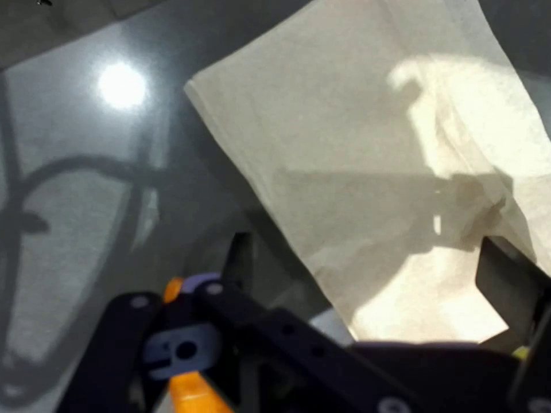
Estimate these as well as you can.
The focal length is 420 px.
[INFO] distant one of the paper at (x=319, y=132), the spot at (x=497, y=299): The paper at (x=319, y=132).
[INFO] closer to camera (the spot at (x=256, y=223) vs the spot at (x=290, y=339)): The spot at (x=290, y=339).
[INFO] more distant of the spot at (x=85, y=263) / the spot at (x=212, y=289): The spot at (x=85, y=263).
[INFO] the spot at (x=423, y=263) observed depth: 189 millimeters.
[INFO] depth to the spot at (x=543, y=193): 188 millimeters.
[INFO] Euclidean distance the spot at (x=290, y=339) to the paper at (x=319, y=132): 118 millimeters.
